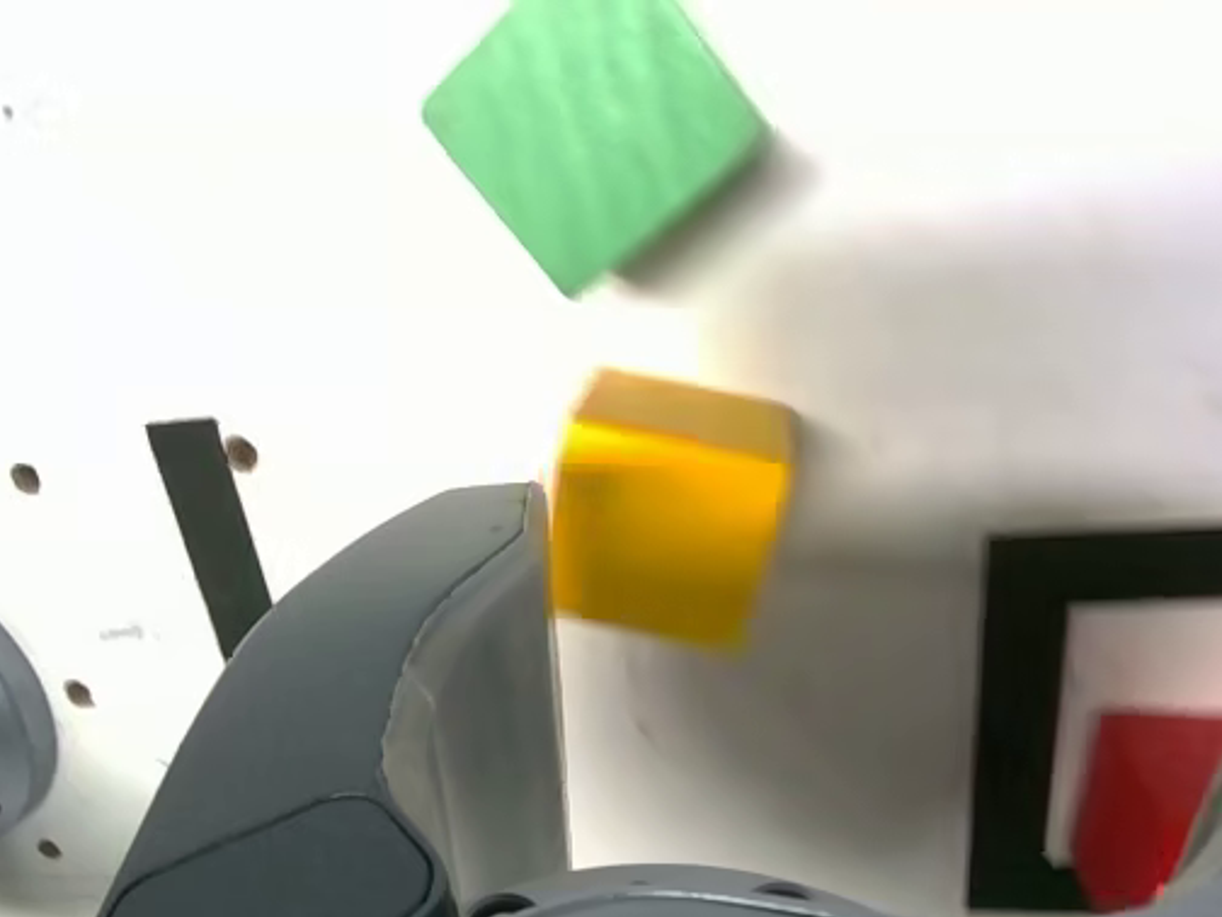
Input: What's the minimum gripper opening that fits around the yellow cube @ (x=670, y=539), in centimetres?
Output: 4.0 cm
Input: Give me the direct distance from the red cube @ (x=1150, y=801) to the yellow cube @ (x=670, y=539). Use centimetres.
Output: 10.9 cm
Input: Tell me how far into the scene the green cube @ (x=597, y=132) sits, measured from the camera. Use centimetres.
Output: 14.4 cm
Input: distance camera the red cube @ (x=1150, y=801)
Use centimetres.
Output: 18.3 cm
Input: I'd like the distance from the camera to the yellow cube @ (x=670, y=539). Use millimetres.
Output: 171 mm
